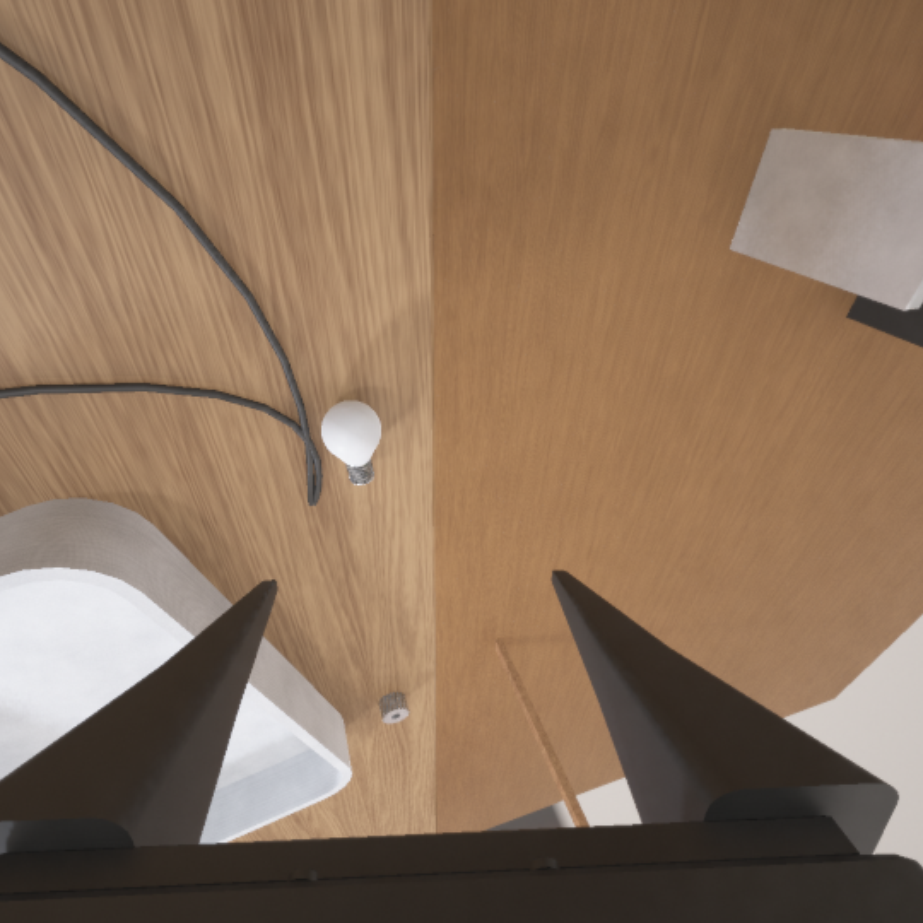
The in-plane displacement between the gripper axis and the gear amounts to 15 mm left and 219 mm down.
Moving straight along its axis, the tool tip reaches the level of the gear after 151 mm.
For alignment with the tray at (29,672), the direction of travel is left.
